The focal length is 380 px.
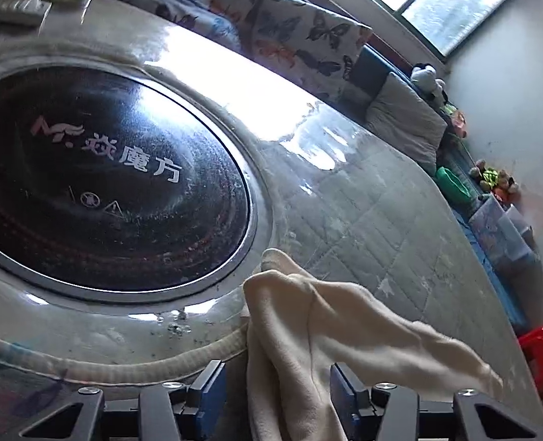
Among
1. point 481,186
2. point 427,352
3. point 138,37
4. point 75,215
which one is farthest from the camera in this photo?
point 481,186

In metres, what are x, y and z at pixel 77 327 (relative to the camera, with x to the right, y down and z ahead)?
(-0.086, 0.044, 0.148)

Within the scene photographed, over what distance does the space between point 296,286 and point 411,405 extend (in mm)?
120

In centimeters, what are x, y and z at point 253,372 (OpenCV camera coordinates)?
(-0.9, 7.0, 16.7)

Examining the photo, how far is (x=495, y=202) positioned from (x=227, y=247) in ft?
7.05

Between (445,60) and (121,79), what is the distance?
3343 millimetres

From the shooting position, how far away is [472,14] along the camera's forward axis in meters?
2.61

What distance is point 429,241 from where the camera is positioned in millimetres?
484

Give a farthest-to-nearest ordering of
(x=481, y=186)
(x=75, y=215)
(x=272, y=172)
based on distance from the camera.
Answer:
(x=481, y=186) > (x=272, y=172) > (x=75, y=215)

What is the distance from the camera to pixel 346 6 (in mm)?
2455

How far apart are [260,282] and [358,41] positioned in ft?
6.66

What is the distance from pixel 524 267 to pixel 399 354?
2.10 meters

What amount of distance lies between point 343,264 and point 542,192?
7.577 ft

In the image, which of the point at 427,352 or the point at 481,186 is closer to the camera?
the point at 427,352

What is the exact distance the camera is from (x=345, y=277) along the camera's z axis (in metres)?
0.29

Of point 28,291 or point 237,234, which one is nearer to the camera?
point 28,291

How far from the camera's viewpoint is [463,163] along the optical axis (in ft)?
7.66

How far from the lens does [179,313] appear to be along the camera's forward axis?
186 millimetres

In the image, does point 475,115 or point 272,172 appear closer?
point 272,172

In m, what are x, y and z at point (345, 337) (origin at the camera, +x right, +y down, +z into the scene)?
(0.042, 0.066, 0.207)

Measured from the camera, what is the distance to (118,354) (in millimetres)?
150

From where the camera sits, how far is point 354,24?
1.82 m

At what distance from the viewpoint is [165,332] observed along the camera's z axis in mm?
174
